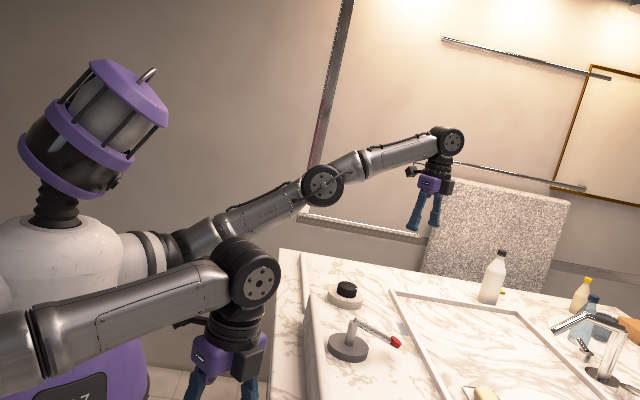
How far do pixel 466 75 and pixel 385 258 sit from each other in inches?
37.82

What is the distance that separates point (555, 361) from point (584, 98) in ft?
4.407

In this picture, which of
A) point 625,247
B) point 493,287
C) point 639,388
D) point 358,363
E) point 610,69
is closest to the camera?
point 358,363

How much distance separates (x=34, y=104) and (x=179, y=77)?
2.127 ft

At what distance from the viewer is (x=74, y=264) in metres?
0.702

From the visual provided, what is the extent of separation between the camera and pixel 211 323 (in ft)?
1.746

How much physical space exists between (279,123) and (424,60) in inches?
28.56

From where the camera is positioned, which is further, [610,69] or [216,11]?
[610,69]

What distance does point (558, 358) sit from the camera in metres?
1.408

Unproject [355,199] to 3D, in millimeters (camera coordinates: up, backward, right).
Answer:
(2, -2171, 173)

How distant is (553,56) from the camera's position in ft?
6.809

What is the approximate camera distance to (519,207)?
2.143 meters

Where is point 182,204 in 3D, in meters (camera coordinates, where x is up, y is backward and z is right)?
(-0.021, -2.117, -0.654)

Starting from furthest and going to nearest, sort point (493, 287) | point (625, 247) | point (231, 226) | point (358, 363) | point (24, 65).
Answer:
point (625, 247) → point (24, 65) → point (493, 287) → point (358, 363) → point (231, 226)

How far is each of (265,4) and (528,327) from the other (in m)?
1.670

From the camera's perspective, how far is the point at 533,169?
219.8 cm

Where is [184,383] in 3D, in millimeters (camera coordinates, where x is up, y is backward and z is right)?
(-920, -2231, -680)

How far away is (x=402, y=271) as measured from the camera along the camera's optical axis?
1.894 meters

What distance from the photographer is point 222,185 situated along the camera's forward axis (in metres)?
2.109

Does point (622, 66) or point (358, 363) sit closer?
point (358, 363)

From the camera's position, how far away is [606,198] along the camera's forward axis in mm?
2246

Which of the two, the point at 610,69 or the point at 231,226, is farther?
the point at 610,69

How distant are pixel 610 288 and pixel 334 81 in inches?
72.37
